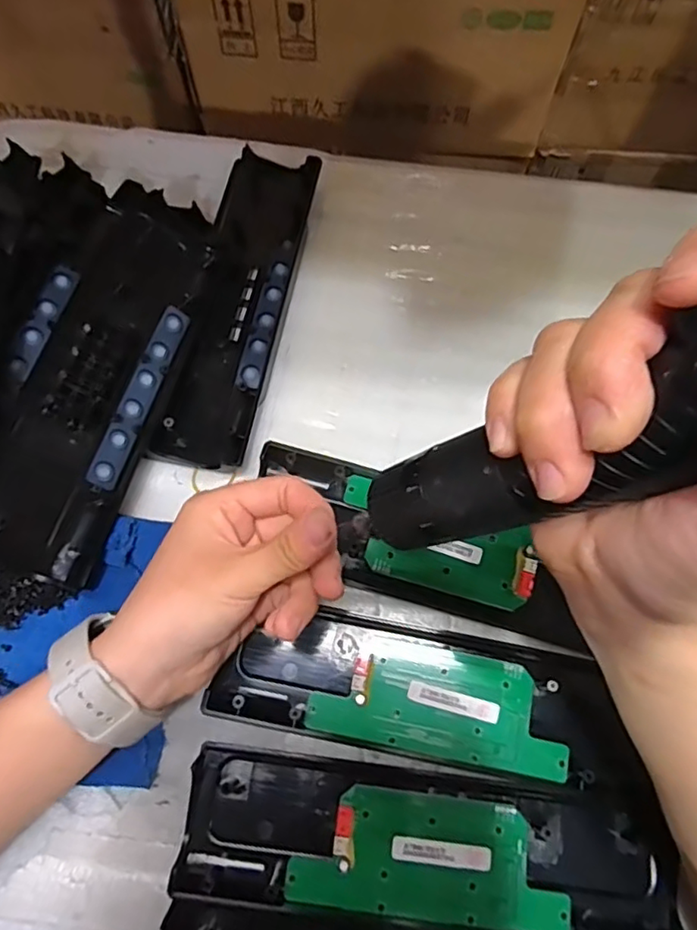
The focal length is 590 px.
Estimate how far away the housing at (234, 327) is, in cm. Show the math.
Edge pixels: (281, 164), (191, 466)
Physical span ≈ 21.5 cm
Span in pixels = √((281 − 191)² + (466 − 164)²) = 315 px
Depth = focal length × physical span ÷ span in pixels = 590 × 21.5 ÷ 315 = 40.3 cm
